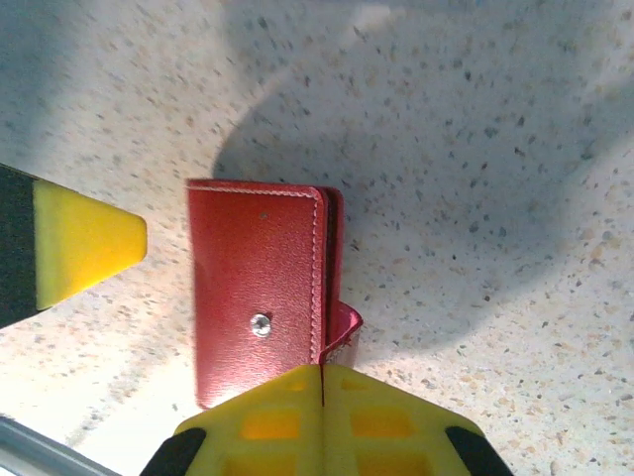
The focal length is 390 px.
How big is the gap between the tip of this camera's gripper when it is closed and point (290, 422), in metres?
0.025

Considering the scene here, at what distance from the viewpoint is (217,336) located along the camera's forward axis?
0.535 feet

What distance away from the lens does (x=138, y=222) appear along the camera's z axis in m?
0.130

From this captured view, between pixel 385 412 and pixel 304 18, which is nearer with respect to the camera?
pixel 385 412

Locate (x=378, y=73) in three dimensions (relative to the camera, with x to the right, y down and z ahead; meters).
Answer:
(0.023, -0.063, 0.144)

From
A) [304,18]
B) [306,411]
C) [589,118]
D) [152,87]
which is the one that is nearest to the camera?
[306,411]

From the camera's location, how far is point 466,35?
0.133 m

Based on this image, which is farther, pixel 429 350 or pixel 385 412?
pixel 429 350

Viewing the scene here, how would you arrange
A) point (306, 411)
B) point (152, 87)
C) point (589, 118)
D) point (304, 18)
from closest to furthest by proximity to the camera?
1. point (306, 411)
2. point (589, 118)
3. point (304, 18)
4. point (152, 87)

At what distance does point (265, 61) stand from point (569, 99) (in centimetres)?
11.1

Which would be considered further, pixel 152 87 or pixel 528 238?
pixel 152 87

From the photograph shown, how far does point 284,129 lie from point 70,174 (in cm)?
12.3

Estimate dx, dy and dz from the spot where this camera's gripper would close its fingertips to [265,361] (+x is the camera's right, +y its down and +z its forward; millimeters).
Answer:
(-22, 13, 61)

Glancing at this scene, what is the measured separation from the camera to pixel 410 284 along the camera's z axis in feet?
0.510

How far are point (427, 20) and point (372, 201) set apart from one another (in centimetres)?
6.7

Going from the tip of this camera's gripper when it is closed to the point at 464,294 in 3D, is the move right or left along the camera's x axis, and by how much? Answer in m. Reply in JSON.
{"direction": "right", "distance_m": 0.055}

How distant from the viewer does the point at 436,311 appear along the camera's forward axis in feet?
0.506

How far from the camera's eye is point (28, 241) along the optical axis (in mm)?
100

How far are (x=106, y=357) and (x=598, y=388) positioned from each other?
0.775 feet

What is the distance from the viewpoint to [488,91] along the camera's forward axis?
0.439ft

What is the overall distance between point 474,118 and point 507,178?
25 mm

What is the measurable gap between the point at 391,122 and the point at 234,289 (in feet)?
0.292

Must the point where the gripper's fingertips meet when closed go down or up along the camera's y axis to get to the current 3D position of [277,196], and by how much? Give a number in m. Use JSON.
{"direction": "up", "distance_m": 0.051}

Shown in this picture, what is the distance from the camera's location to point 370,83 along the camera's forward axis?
145 millimetres

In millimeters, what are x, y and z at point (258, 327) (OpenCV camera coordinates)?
(-24, 34, 154)

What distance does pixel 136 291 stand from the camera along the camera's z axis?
0.660ft

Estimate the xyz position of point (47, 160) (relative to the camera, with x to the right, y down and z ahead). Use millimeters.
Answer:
(-144, -43, 203)
